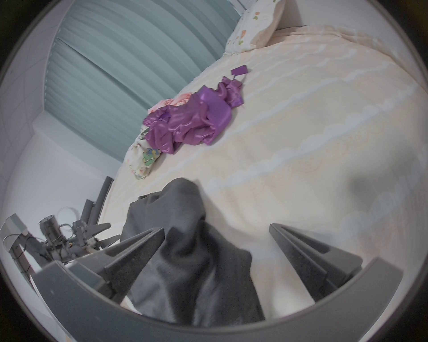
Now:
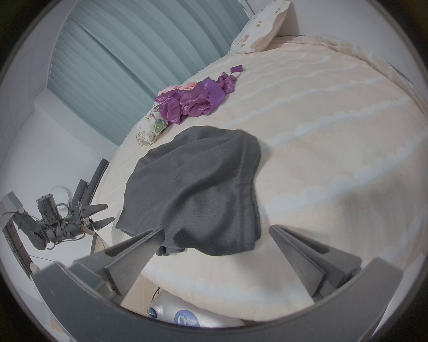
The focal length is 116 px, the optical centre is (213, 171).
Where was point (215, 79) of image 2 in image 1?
[214, 87]
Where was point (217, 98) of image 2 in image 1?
[221, 118]
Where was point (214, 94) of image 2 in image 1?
[215, 111]
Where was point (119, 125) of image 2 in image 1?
[120, 141]
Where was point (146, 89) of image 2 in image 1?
[142, 103]
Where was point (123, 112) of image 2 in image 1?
[122, 128]
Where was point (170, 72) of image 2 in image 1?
[164, 83]
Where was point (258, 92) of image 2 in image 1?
[285, 106]
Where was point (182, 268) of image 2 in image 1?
out of view
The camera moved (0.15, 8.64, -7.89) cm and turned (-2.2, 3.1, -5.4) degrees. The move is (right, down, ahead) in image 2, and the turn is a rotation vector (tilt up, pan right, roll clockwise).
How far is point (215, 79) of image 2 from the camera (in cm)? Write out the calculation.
Match in image 1: (214, 87)
Lens distortion: too large to triangulate
Estimated depth ≈ 41.1 cm
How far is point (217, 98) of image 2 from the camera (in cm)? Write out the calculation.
Match in image 1: (221, 118)
Lens distortion: too large to triangulate
Estimated depth ≈ 25.3 cm
